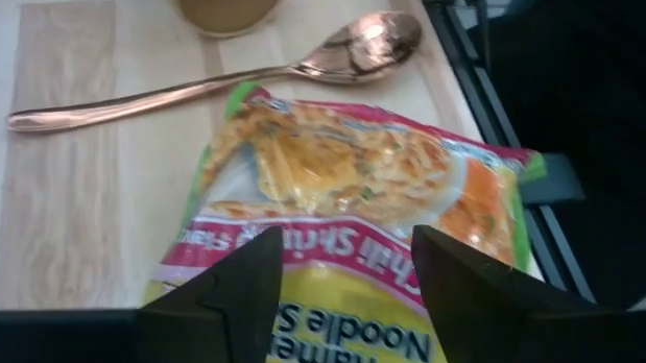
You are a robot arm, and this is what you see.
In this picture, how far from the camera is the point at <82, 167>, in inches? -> It's about 6.3 inches away.
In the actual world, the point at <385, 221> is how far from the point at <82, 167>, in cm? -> Estimated: 14.5 centimetres.
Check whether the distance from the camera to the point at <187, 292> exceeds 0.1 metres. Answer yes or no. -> No.
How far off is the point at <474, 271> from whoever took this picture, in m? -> About 0.073 metres from the camera.
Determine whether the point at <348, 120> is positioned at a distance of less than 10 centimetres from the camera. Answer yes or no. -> No.
